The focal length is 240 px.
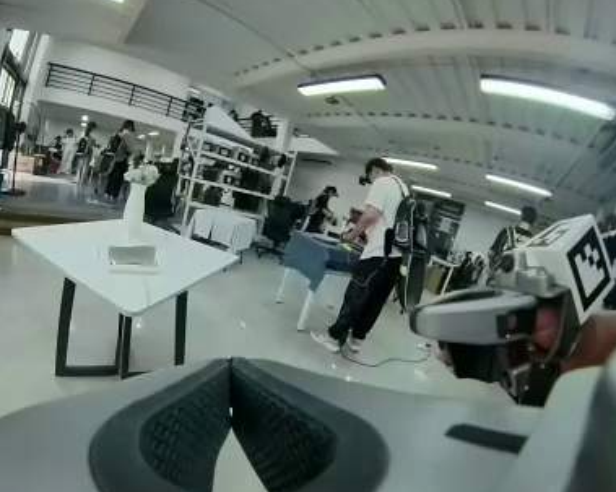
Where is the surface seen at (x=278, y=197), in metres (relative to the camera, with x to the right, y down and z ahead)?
(-0.514, -0.901, 4.468)

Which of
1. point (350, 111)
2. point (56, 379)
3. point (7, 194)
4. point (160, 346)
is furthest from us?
point (350, 111)

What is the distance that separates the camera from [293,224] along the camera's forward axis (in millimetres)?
4554

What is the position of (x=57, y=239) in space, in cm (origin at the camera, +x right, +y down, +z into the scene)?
(-87.7, -2.3, 57.6)

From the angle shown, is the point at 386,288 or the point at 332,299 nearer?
the point at 386,288

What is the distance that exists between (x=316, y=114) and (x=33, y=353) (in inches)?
227.75

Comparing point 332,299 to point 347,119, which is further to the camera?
point 347,119

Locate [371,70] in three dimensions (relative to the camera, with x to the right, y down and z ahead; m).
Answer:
(0.931, -2.196, 2.842)

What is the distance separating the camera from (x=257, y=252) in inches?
169.27

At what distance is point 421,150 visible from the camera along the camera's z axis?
5.497m

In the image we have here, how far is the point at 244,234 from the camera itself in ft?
10.158

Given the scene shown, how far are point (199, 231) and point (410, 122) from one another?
3.933 m

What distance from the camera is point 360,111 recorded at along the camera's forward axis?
4.371 metres

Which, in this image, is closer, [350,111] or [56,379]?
[56,379]

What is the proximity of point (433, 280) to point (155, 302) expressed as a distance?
612.2 centimetres

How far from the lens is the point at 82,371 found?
2.575ft

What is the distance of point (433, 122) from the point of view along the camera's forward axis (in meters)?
3.870

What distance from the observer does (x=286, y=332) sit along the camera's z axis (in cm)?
211.5

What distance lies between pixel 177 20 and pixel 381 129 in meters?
4.067

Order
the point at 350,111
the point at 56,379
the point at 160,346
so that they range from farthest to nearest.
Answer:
1. the point at 350,111
2. the point at 160,346
3. the point at 56,379

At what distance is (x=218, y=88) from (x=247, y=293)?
11.557 ft

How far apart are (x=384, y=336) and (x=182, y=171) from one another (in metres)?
3.707

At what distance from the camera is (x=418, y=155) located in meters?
5.715
